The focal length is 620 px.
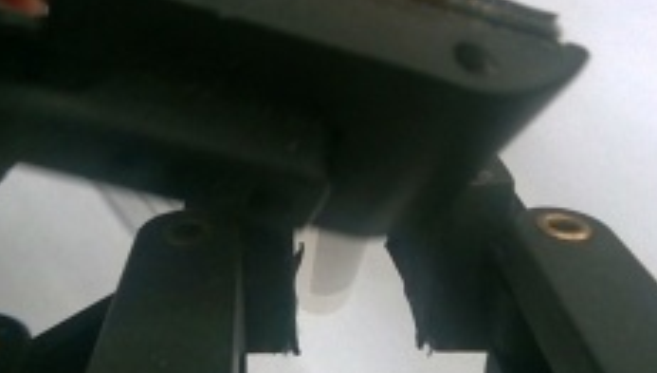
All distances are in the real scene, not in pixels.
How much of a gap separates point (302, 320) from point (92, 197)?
93mm

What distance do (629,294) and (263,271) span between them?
4.7cm

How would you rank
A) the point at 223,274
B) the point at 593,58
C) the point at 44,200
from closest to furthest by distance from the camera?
the point at 223,274 → the point at 44,200 → the point at 593,58

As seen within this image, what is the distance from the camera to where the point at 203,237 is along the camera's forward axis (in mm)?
84

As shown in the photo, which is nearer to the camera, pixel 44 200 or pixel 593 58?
pixel 44 200

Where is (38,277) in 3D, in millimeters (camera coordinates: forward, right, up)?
(215, -103, -32)

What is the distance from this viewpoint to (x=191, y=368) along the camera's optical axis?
63 mm

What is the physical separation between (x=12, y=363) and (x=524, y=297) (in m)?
0.060

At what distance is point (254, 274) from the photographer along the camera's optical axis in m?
0.090

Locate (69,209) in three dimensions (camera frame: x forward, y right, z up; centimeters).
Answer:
(22.8, -9.7, -0.9)

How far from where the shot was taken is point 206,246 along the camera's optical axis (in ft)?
0.271

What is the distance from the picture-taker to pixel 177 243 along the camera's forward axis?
3.27 inches

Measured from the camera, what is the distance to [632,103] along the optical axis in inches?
10.19

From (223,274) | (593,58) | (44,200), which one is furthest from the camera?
(593,58)

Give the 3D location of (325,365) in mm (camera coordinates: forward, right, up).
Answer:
(205, -1, -58)

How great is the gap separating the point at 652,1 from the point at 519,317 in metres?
0.258

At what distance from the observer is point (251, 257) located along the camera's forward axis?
90 millimetres

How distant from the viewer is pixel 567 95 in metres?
0.260

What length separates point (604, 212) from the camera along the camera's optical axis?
23.5 cm

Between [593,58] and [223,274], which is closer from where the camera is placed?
[223,274]
